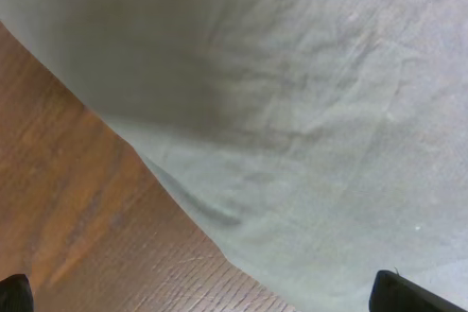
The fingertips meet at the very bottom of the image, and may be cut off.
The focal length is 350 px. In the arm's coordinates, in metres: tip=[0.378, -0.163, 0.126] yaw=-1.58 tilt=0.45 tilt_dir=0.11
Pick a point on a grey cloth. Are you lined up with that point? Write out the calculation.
Grey cloth: pixel (323, 108)
Spot straight below the gripper: (209, 239)
Gap right in the picture ≈ 0.061 m
Gap up in the picture ≈ 0.074 m
Picture right, in the arm's axes = (cos(yaw), sin(yaw)) = (cos(-1.58), sin(-1.58)) = (-0.009, -1.000)
Picture up, in the arm's axes = (-sin(yaw), cos(yaw)) = (1.000, -0.009)
Move = gap right * picture right + gap up * picture up = 0.061 * (-0.009, -1.000) + 0.074 * (1.000, -0.009) = (0.073, -0.062) m
Goal = tip + move = (0.378, -0.163) + (0.073, -0.062) = (0.451, -0.225) m
Length of the move = sqrt(0.073^2 + (-0.062)^2) = 0.096 m
Lined up (within 0.02 m)? 0.096 >= 0.02, so no
